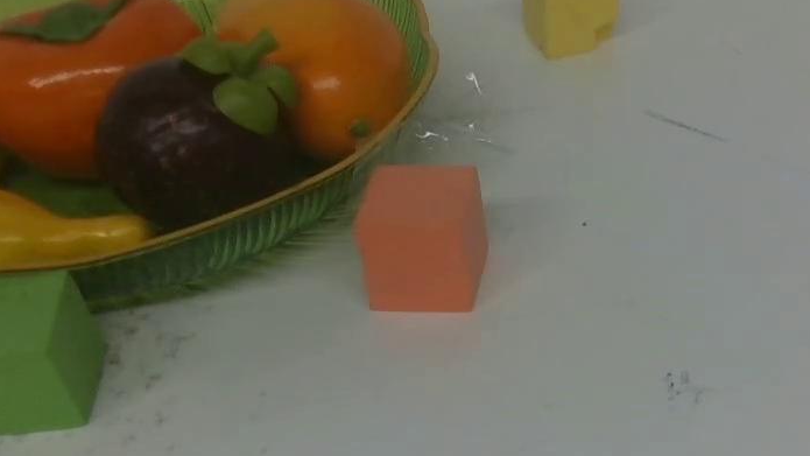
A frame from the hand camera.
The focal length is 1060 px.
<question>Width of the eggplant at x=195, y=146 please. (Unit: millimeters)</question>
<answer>I'd estimate 75 mm.</answer>
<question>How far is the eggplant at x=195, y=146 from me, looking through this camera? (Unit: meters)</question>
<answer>0.365 m from the camera.</answer>
